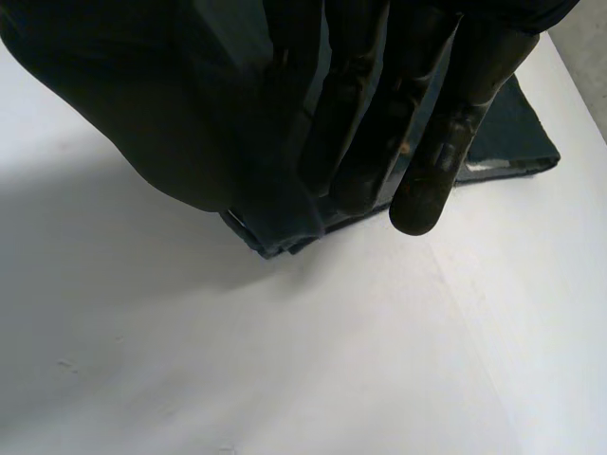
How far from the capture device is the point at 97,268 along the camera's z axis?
0.137 meters

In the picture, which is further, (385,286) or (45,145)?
(385,286)

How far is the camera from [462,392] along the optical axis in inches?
8.81

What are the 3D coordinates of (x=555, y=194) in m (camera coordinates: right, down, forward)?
(0.292, -0.034, 0.424)

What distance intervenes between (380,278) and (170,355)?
0.120 metres

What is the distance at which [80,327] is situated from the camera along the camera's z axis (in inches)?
5.10

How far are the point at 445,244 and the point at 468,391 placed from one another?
0.094m

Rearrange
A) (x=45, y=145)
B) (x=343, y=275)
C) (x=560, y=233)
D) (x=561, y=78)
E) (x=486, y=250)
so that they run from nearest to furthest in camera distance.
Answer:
1. (x=45, y=145)
2. (x=343, y=275)
3. (x=486, y=250)
4. (x=560, y=233)
5. (x=561, y=78)

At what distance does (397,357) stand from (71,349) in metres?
0.155

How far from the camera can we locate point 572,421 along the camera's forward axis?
28.6cm

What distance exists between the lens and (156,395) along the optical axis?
0.135m

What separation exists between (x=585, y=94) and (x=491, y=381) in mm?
573

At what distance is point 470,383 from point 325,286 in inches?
4.81

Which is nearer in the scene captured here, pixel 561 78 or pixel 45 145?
pixel 45 145

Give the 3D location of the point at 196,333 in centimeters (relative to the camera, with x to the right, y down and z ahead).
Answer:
(-4.1, 4.4, 14.9)

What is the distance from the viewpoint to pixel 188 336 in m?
0.147

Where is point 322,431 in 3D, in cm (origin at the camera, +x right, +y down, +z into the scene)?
(1.0, 9.2, 16.5)

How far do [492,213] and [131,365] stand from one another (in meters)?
0.295

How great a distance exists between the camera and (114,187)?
149 mm

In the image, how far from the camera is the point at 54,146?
0.142 m

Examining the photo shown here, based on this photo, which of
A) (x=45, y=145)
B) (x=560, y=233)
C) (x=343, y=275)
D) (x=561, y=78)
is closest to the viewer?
(x=45, y=145)

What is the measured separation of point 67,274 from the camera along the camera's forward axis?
132 millimetres
